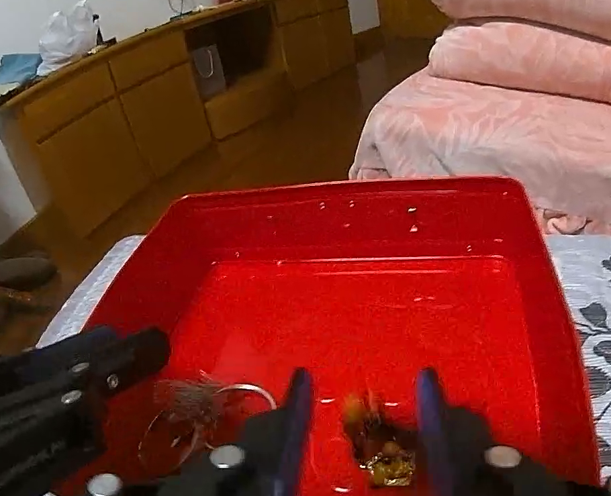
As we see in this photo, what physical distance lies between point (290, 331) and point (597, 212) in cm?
51.1

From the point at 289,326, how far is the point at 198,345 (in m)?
0.067

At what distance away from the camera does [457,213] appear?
10.22 inches

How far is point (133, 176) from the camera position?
155.6cm

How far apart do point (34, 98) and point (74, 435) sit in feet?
4.858

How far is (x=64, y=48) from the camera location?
124.3cm

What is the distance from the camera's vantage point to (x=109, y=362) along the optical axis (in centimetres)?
13.5

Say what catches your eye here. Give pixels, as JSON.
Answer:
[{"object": "thin hoop earring", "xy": [252, 388]}]

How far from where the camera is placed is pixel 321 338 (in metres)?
0.258

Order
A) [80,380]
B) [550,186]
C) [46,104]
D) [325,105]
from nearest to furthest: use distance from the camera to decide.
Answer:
[80,380] → [550,186] → [46,104] → [325,105]

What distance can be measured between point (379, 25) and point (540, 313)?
157.94 inches

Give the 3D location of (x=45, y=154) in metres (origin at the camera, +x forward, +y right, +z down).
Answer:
(1.226, -0.929, -0.341)

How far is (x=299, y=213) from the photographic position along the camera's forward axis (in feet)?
0.957

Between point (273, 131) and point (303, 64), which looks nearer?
point (273, 131)

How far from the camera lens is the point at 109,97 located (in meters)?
1.372

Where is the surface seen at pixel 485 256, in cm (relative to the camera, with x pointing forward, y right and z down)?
(27.3, 12.6, 0.5)

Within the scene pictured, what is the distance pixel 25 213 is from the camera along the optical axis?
158.3 centimetres

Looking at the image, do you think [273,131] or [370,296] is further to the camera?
[273,131]
